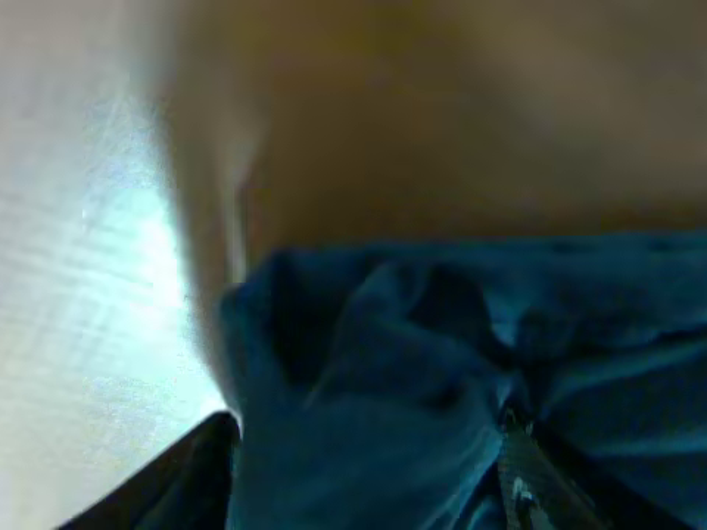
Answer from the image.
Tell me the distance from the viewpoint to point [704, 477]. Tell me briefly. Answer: Somewhere near 0.109 meters.
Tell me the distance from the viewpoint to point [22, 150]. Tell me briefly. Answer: Somewhere near 0.079 meters.
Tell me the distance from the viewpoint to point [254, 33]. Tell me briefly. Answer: Somewhere near 0.072 meters.
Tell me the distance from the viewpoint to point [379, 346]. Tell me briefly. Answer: Somewhere near 0.092 meters.
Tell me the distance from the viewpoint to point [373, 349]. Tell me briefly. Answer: Somewhere near 0.092 meters.
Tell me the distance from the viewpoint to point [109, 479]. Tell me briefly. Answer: Somewhere near 0.116 meters.
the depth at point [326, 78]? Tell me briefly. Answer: Somewhere near 0.076 meters.
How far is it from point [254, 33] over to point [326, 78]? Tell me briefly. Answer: Just about 0.013 meters.
